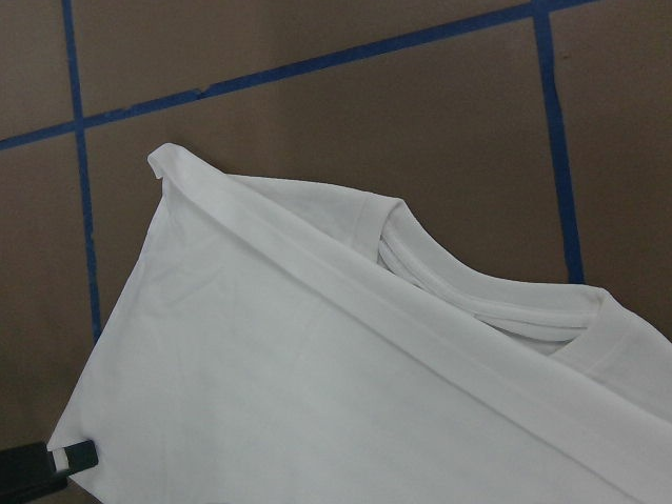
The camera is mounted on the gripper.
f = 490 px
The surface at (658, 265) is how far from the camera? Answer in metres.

about 0.309 m

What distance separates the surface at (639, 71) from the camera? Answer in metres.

about 0.312 m

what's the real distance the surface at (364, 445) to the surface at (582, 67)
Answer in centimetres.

about 30.4 cm

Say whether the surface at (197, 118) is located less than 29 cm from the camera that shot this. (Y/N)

N

